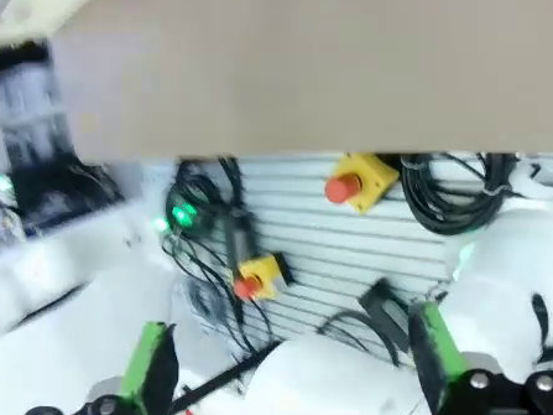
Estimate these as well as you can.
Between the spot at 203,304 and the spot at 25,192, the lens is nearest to the spot at 203,304.
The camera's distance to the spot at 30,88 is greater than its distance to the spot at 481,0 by 3.551 meters.
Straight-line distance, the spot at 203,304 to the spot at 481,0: 0.969 meters.
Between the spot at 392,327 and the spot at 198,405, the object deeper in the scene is the spot at 198,405.
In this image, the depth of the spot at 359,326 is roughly 0.776 meters.
